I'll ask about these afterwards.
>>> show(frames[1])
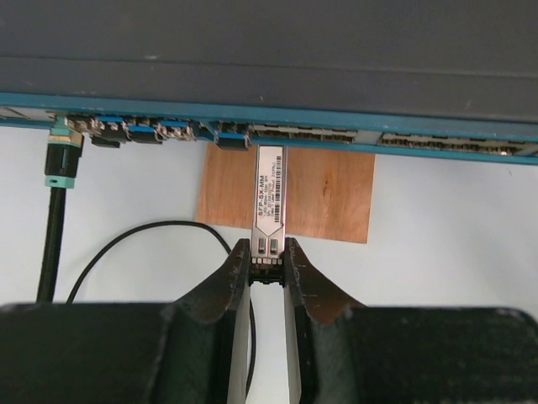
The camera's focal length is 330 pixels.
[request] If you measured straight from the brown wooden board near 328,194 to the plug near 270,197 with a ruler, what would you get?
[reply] 285 mm
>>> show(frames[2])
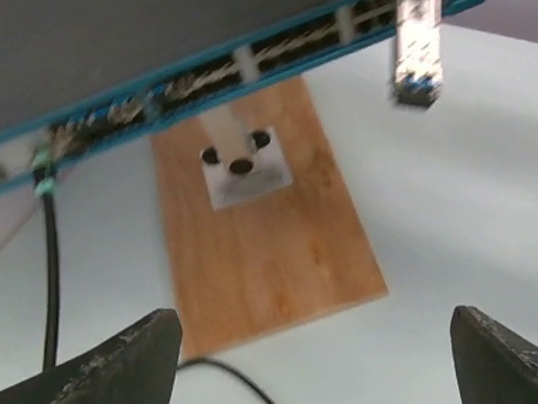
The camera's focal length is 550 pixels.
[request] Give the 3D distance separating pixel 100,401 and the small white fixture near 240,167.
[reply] 535 mm
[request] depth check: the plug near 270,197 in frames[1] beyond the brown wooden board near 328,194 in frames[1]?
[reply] No
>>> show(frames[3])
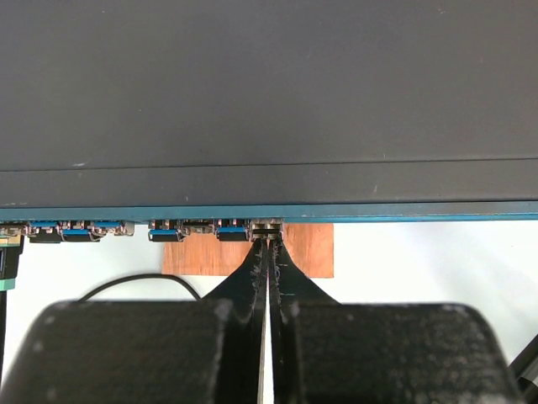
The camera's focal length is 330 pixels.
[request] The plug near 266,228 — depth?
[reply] 139 mm
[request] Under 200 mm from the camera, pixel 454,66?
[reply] Yes
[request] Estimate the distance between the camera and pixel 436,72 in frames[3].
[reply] 131 mm
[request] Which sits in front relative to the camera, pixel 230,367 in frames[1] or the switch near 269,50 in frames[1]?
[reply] Pixel 230,367 in frames[1]
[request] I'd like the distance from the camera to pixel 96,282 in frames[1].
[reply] 436 mm
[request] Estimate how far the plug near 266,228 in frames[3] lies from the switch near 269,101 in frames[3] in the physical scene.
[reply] 52 mm
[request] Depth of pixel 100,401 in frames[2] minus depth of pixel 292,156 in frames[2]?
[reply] -591 mm
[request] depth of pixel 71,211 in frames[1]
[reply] 446 mm
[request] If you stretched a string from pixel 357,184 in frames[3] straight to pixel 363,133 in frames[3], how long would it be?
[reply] 20 mm
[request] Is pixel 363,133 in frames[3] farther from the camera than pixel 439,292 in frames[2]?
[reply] No
